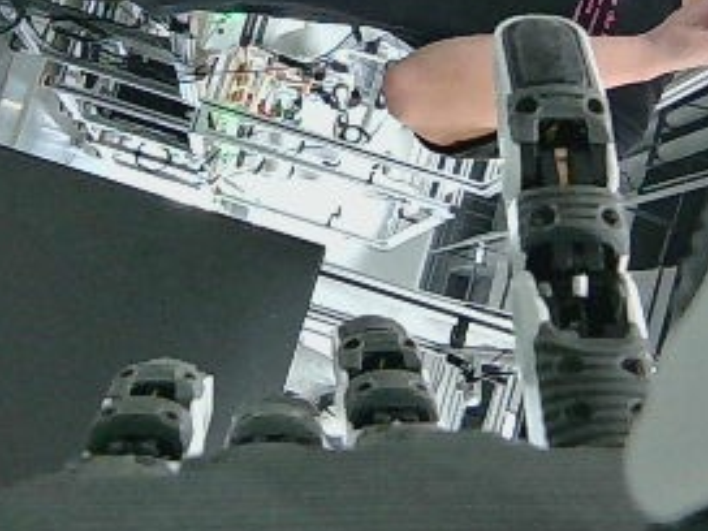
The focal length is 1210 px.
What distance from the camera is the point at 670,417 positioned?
86 mm

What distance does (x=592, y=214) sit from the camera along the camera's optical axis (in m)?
0.20

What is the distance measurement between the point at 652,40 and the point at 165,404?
1.04 m

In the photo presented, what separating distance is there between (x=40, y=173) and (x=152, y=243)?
0.211ft

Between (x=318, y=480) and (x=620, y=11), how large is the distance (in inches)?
49.69

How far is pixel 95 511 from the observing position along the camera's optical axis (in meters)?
0.10

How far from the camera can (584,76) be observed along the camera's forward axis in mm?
207

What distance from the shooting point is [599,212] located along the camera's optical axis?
0.665ft

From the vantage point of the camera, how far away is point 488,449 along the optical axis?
109mm

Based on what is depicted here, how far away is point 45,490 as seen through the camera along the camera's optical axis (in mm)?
101

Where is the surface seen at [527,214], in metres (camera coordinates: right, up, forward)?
(0.029, 0.009, 0.204)

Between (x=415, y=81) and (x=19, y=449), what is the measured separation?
0.74 m

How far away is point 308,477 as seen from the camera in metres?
0.10

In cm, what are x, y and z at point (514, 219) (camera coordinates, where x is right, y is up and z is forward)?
(2.8, 0.8, 21.5)

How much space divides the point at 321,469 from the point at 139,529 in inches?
0.67

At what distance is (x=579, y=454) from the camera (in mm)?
108

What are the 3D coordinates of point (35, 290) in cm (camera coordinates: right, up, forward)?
(-15.5, -1.2, 58.8)
